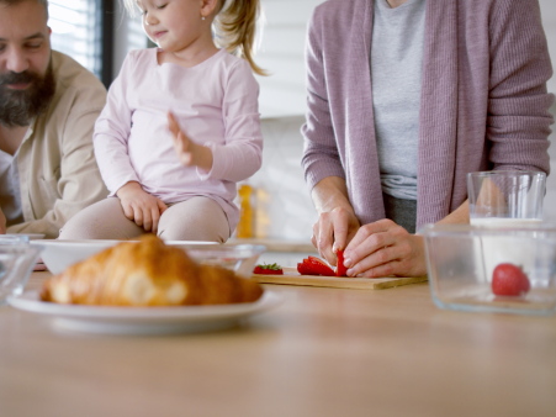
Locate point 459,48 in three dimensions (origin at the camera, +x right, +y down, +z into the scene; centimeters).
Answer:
(40, -35, 142)

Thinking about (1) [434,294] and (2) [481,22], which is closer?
(1) [434,294]

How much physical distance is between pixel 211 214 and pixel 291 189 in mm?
1864

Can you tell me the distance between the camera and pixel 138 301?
1.42ft

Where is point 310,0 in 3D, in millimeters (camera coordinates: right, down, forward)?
(143, -926, 2842)

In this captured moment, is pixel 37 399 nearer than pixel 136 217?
Yes

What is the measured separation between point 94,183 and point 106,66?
6.81 feet

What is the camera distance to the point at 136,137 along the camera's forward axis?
5.20 ft

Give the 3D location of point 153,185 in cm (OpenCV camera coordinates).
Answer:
(-30, -5, 152)

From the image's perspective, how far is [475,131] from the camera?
1.41 meters

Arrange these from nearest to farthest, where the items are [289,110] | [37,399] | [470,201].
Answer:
[37,399], [470,201], [289,110]

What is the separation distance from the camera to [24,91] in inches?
67.8

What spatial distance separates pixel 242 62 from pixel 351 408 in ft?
4.56

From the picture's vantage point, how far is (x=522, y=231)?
1.80 ft

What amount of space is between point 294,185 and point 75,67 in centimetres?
150

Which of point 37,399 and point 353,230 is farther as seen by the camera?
point 353,230

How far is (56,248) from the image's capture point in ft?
2.35

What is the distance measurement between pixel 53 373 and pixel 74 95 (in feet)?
5.33

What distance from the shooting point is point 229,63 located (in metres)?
1.59

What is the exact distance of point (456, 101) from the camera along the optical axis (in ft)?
4.58

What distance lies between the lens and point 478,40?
138cm

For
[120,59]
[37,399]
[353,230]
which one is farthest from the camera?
[120,59]

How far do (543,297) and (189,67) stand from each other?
1.24 m
